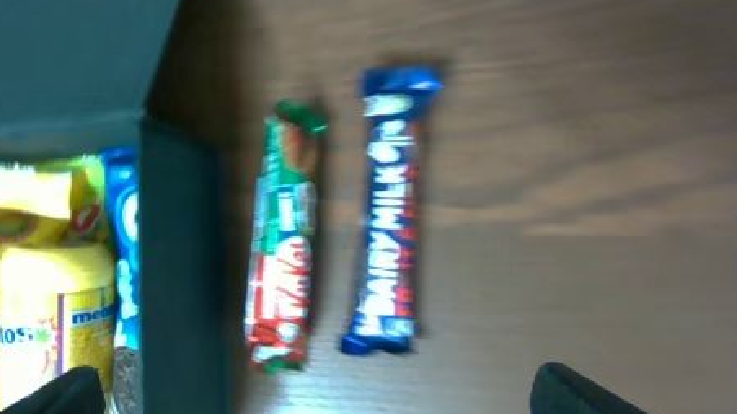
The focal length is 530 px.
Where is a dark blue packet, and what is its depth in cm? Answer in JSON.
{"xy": [400, 87], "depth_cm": 26.2}
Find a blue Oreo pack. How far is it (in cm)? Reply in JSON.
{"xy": [121, 158], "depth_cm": 28.7}
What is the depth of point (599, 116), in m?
0.258
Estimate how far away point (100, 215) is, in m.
0.304
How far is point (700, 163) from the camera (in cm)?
24.5
